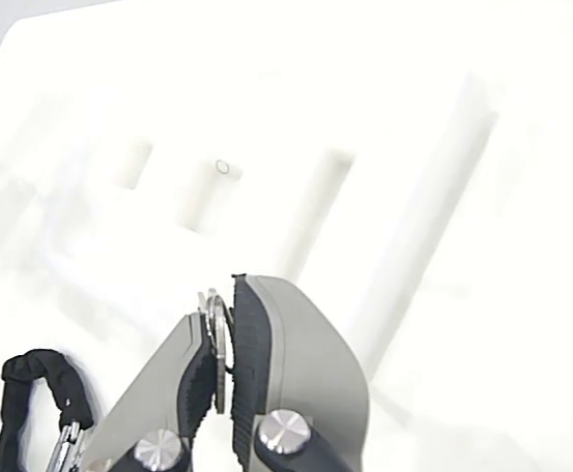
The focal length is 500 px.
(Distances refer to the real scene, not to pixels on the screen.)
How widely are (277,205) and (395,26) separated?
0.142 metres

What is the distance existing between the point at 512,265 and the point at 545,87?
0.097m

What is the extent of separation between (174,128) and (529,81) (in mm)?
230

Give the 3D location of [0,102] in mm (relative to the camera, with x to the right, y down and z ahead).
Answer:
(-377, -173, 639)

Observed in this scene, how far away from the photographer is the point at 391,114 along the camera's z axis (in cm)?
27.9

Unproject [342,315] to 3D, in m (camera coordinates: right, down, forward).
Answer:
(0.026, 0.041, 0.250)

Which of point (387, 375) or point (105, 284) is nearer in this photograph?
point (387, 375)

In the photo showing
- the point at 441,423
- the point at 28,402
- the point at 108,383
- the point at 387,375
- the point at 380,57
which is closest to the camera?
the point at 441,423

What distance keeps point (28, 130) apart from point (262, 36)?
329 mm

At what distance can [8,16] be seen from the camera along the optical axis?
2616mm

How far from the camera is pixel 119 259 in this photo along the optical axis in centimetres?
35.7

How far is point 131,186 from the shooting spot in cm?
40.3

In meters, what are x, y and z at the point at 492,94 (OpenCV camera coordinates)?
(0.110, -0.075, 0.292)

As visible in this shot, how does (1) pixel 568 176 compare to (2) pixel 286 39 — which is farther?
(2) pixel 286 39

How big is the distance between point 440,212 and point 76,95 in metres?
0.421

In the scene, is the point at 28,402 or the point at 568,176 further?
the point at 28,402

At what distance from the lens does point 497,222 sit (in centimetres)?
26.6

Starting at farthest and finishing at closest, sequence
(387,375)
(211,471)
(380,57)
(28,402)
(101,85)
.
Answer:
(101,85), (28,402), (380,57), (211,471), (387,375)

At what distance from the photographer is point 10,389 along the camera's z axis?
40.1cm

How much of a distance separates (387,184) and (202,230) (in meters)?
0.140

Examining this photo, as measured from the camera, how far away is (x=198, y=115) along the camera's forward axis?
1.191 ft

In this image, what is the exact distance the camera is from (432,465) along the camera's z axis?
0.238m

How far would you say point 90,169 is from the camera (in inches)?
16.38
